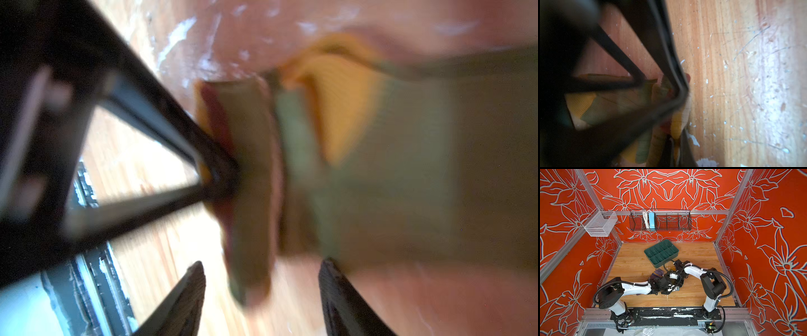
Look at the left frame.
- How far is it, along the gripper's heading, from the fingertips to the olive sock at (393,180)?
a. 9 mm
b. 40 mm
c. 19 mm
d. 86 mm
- c
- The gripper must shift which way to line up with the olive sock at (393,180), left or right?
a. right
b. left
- a
